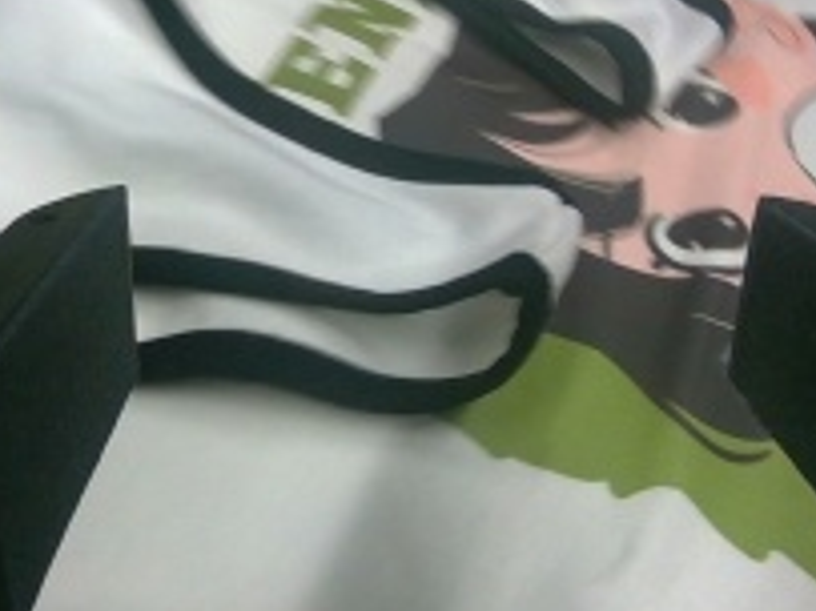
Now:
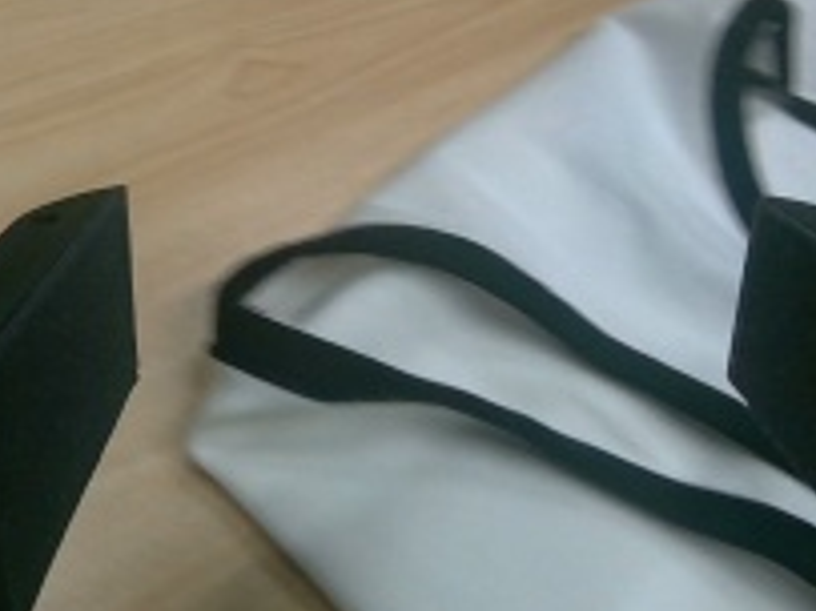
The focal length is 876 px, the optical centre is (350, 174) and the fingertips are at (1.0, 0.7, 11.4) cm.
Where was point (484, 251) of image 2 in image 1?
out of view
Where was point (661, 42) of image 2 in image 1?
out of view
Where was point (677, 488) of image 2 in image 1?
[162, 346]
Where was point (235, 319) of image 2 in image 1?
out of view
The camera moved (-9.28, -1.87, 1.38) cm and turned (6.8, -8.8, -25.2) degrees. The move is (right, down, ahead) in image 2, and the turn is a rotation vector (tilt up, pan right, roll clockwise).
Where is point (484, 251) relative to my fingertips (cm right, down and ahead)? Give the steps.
Same point in image 1: out of view, so can't triangulate
Estimated depth ≈ 17.3 cm
Right of the camera = (x − centre x) × depth ÷ focal length = (484 − 350) × 17.3 ÷ 876 = 2.6 cm
Down from the camera = (y − centre y) × depth ÷ focal length = (251 − 174) × 17.3 ÷ 876 = 1.5 cm
Offset = (right, down, depth) − fingertips = (2.6, 1.5, 17.3) − (1.0, 0.7, 11.4) = (1.6, 0.8, 5.9) cm
Between the fingers? no
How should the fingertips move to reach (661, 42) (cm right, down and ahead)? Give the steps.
Same point in image 1: out of view, so can't triangulate
Estimated depth ≈ 23.3 cm
Right of the camera = (x − centre x) × depth ÷ focal length = (661 − 350) × 23.3 ÷ 876 = 8.3 cm
Down from the camera = (y − centre y) × depth ÷ focal length = (42 − 174) × 23.3 ÷ 876 = -3.5 cm
Offset = (right, down, depth) − fingertips = (8.3, -3.5, 23.3) − (1.0, 0.7, 11.4) = (7.3, -4.2, 11.9) cm
Between the fingers? no
